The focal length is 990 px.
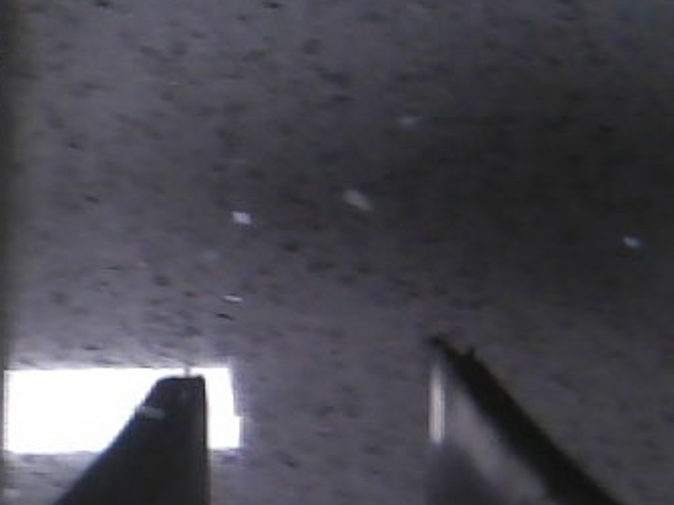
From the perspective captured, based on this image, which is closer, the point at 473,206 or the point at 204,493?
the point at 204,493

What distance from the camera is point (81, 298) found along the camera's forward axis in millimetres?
237

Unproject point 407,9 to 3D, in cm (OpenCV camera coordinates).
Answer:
(1.7, -5.9, 23.6)

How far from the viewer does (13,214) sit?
0.235 metres

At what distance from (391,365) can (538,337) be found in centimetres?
3.6

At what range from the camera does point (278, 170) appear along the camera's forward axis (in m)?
0.238

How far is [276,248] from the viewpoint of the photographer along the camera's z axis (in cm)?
23.9

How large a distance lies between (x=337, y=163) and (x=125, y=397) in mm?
76

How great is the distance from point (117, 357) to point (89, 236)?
0.030m

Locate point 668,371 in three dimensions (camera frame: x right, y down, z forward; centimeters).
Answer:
(8.1, 2.8, 24.8)

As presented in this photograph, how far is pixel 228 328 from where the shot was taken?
24.0 centimetres

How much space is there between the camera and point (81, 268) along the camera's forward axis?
9.32 inches

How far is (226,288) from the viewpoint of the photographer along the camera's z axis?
9.43 inches

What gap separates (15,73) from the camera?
23.1 cm

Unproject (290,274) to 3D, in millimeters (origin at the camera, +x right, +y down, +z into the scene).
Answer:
(-11, 5, 240)

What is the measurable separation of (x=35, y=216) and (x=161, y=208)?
30 mm

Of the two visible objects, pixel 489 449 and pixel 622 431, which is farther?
pixel 622 431

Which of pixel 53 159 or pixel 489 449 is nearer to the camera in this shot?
pixel 489 449

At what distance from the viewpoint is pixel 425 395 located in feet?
0.804

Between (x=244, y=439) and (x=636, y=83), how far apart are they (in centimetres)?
12.8

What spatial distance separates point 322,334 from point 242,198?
3.8 centimetres
